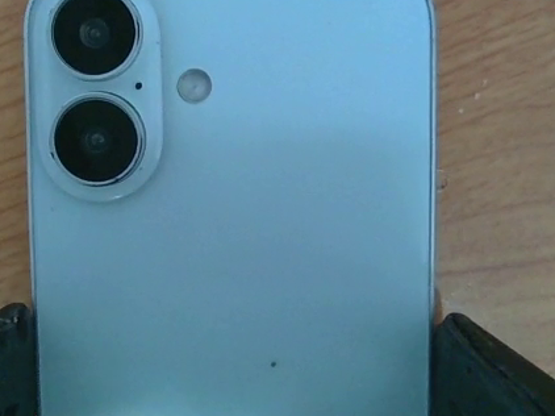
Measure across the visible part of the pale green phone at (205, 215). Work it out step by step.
Real size ~ 6.8 cm
Edge pixels: (29, 215), (434, 215)
Apparent size = 434 - 29 = 405 px
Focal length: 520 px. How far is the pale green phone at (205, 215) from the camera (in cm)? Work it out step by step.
Depth = focal length * real size / apparent size = 520 * 6.8 / 405 = 8.7 cm
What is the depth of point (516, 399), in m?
0.07
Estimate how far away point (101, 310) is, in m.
0.09
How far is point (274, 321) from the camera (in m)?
0.09
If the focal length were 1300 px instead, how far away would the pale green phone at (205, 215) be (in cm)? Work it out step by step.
Depth = focal length * real size / apparent size = 1300 * 6.8 / 405 = 21.8 cm
